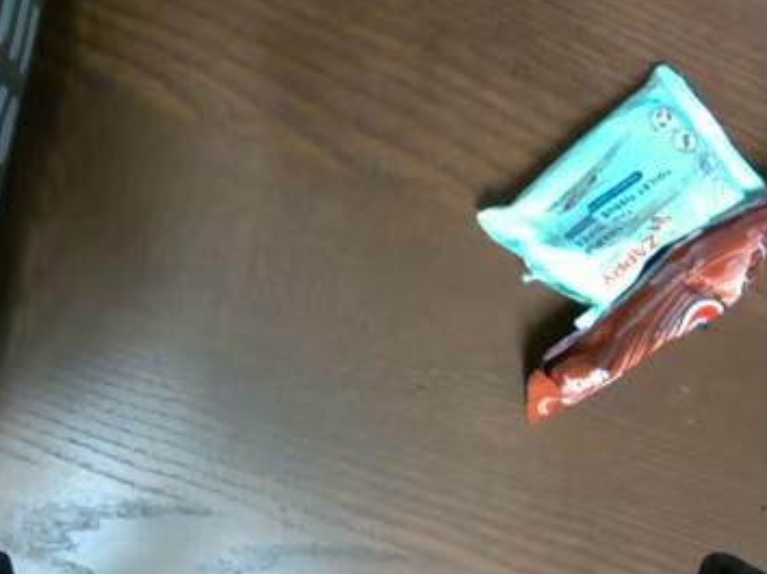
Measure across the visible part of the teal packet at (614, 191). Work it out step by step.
Physical size ≈ 6.6 cm
Opposite edges: (574, 143), (661, 248)
Size in the image = √((661 − 574)² + (248 − 143)²) = 136 px
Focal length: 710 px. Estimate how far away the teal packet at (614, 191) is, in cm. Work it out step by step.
Depth = focal length × physical size / size in the image = 710 × 6.6 / 136 = 34.5 cm
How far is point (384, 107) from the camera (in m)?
0.34
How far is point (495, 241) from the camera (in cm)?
36.1
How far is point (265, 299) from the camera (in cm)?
34.6
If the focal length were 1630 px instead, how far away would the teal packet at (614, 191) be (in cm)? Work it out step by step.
Depth = focal length × physical size / size in the image = 1630 × 6.6 / 136 = 79.1 cm
